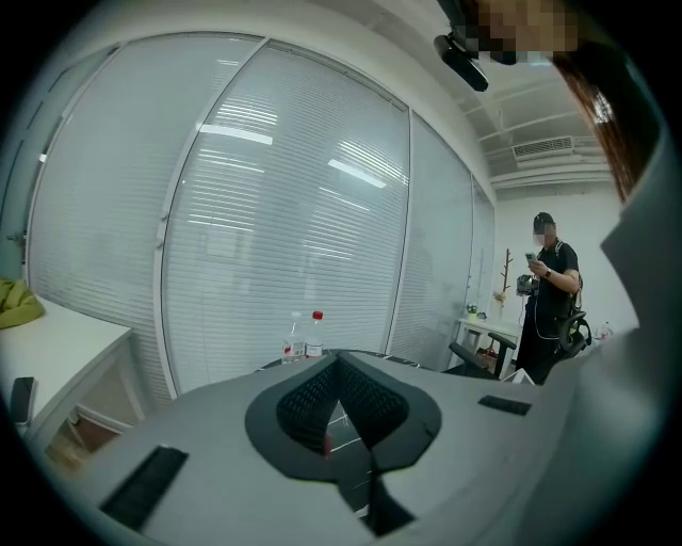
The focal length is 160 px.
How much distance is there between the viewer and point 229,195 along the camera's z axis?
0.478m

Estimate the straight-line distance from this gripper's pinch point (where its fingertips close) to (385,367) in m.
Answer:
0.032

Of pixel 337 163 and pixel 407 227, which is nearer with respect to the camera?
pixel 337 163

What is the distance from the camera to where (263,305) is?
579mm

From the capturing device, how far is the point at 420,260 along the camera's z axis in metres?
0.943

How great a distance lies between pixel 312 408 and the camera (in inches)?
2.82

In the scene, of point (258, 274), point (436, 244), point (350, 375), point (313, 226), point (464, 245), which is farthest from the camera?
point (464, 245)

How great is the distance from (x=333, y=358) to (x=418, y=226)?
1.001 meters

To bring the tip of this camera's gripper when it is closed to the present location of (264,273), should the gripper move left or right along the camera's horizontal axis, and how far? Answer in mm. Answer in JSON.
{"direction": "left", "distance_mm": 294}

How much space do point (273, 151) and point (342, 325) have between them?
0.817 meters

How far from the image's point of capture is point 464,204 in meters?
1.212

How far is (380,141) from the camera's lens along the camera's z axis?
2.428ft

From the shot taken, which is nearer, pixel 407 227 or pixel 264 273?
pixel 264 273

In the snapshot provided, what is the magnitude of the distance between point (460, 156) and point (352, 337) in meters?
1.907

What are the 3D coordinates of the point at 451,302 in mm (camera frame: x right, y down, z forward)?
(949, 258, 1211)

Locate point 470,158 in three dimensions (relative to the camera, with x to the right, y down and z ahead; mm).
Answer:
(1474, -1299, 1295)

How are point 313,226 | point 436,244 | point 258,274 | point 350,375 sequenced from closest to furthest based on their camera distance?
point 350,375 → point 258,274 → point 313,226 → point 436,244

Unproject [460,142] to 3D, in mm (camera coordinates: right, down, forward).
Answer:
(1280, -1389, 1186)

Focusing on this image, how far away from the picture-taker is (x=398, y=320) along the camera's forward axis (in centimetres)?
90.3

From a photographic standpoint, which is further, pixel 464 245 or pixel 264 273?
pixel 464 245

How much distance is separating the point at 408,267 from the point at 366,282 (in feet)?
0.996

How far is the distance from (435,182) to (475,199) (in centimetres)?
89.2

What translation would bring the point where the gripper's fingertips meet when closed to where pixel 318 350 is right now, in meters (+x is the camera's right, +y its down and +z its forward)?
(-0.079, 0.193, 0.364)

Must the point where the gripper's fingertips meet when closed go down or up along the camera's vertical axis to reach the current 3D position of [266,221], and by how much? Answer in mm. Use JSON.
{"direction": "up", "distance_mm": 245}

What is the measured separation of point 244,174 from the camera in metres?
0.489

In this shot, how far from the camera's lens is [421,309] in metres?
1.006

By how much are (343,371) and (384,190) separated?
87.5 cm
